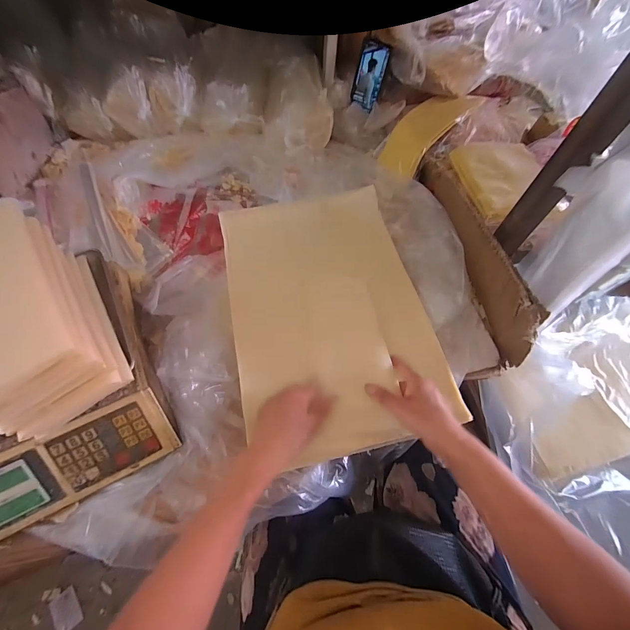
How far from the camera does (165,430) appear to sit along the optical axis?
40.2 cm

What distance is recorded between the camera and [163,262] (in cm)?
57.8

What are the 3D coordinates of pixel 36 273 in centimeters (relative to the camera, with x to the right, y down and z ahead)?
(-30.9, -4.6, 32.7)

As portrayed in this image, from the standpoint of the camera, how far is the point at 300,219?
60.3 cm

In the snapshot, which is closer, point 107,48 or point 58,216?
point 58,216

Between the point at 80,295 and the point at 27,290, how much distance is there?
76 millimetres

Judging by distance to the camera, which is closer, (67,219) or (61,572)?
(67,219)

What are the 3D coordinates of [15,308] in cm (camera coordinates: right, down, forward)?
(-30.5, -0.7, 30.1)

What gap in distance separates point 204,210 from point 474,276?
56.5cm

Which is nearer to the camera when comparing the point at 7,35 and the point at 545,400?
the point at 545,400

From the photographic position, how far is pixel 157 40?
79.2cm

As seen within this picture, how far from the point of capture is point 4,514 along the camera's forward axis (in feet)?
1.149

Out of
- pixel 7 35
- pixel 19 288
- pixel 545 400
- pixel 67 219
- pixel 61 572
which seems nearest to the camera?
pixel 19 288

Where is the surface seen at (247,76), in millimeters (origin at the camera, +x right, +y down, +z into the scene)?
(-184, -654, 809)

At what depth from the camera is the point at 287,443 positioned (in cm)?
34.5

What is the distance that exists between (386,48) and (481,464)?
0.888 metres

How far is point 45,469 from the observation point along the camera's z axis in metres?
0.354

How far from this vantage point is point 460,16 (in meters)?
0.666

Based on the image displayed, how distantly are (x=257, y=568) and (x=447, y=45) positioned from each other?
1.037m

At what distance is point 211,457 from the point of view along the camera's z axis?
416mm

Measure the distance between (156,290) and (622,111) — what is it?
670mm

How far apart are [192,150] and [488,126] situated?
0.700m

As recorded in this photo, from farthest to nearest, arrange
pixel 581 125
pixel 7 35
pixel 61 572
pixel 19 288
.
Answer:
pixel 7 35 > pixel 61 572 > pixel 581 125 > pixel 19 288
